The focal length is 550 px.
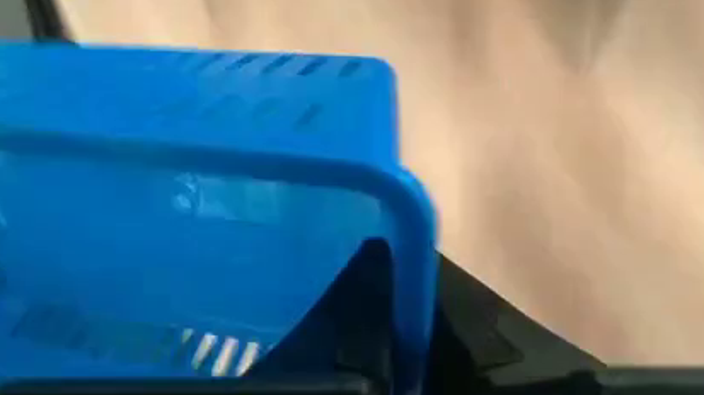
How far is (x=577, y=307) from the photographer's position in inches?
12.03

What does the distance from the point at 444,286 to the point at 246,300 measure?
0.335ft

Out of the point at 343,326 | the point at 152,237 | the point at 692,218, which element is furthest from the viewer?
the point at 692,218

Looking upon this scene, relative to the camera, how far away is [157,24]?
1.256 feet

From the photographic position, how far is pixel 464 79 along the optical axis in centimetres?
33.0

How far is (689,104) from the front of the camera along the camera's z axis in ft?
0.996

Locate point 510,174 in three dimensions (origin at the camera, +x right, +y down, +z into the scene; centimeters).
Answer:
(9.0, -1.3, 32.0)

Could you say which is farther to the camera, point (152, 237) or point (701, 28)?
point (701, 28)

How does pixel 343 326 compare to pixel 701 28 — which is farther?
pixel 701 28

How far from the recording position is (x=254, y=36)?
1.195 ft

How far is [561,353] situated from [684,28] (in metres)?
0.313

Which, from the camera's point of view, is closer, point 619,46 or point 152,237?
point 152,237

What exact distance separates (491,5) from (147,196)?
0.250 metres

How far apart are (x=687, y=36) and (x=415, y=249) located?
310 mm

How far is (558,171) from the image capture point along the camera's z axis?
31.4 centimetres

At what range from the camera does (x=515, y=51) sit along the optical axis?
326 millimetres

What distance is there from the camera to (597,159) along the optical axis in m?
0.311

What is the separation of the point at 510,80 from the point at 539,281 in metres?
0.116

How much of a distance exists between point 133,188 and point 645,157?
0.878 feet

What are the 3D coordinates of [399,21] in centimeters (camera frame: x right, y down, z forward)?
(3.0, -11.0, 34.3)

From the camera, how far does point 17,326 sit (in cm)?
18.8

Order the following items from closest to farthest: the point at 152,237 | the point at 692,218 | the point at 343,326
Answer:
the point at 343,326
the point at 152,237
the point at 692,218

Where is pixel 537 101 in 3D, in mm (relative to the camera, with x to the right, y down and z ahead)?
(107, -56, 320)
